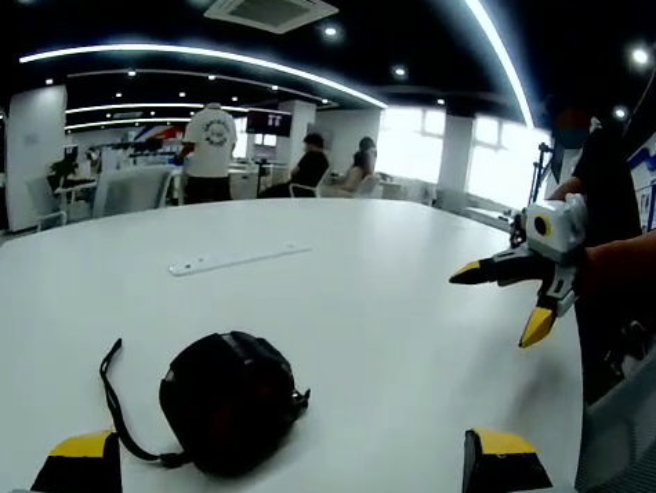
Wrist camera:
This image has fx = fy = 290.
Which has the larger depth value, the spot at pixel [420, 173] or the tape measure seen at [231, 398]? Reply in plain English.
Of the spot at pixel [420, 173] and the tape measure seen at [231, 398], the camera is farther from the spot at pixel [420, 173].
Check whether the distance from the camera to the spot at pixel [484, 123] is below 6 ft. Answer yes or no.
no
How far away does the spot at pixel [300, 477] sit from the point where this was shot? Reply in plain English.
In camera coordinates, the spot at pixel [300, 477] has a depth of 0.5 ft.
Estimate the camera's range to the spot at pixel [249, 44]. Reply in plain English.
The depth of the spot at pixel [249, 44] is 11.9 ft.
